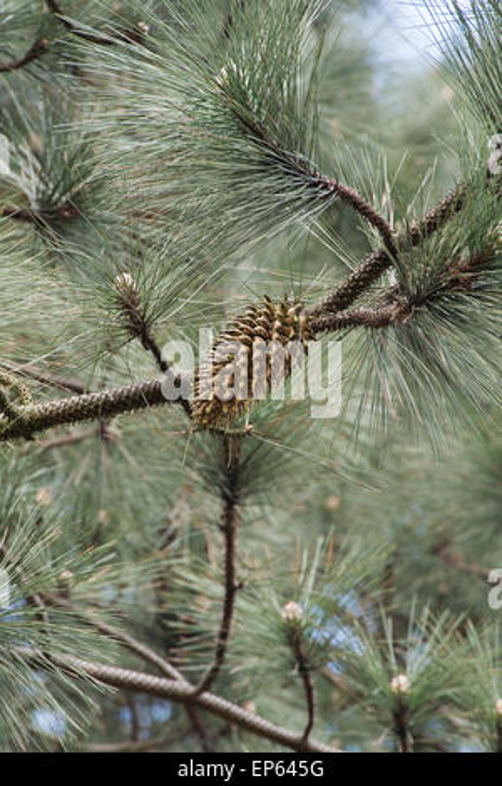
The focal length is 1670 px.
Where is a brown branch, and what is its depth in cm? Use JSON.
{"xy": [178, 696], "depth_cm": 192.7}
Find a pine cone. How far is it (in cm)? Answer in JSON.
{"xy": [248, 360], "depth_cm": 143.9}
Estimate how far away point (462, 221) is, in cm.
140.6
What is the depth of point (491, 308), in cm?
143.6
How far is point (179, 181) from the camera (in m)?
1.52
